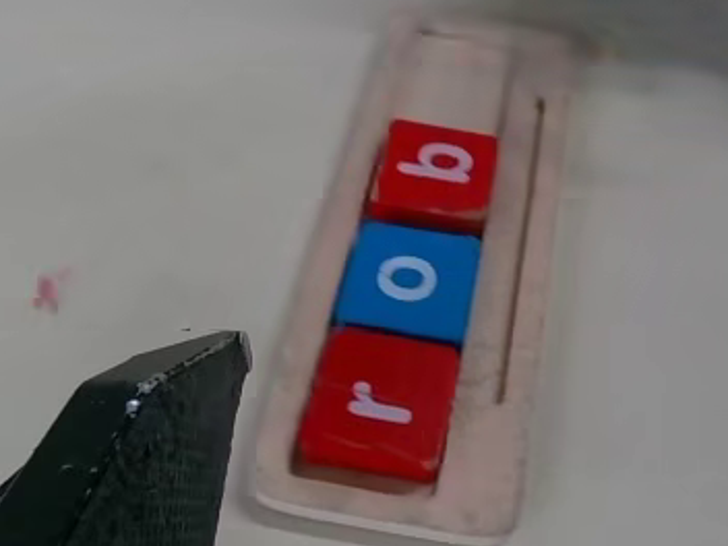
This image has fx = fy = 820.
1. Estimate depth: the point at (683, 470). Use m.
Around 0.180 meters.
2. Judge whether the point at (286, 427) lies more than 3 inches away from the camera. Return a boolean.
True
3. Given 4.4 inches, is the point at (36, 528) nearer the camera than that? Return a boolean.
True
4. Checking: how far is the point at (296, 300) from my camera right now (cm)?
Around 20.3 centimeters.
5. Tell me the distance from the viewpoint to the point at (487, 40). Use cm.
25.7 centimeters or so.
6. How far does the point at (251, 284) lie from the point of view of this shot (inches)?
I'd estimate 8.2 inches.
